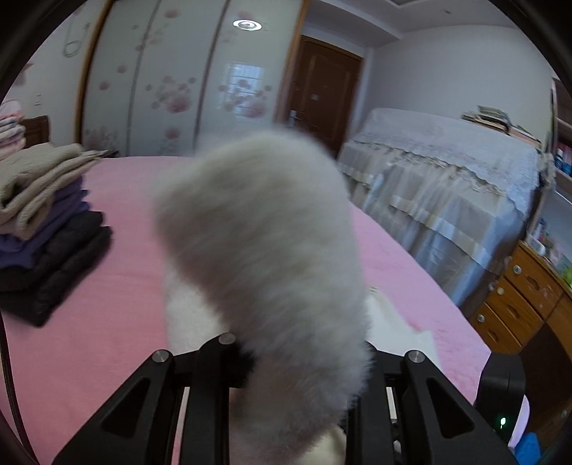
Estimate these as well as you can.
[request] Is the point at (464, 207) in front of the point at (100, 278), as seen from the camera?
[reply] No.
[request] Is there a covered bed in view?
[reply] Yes.
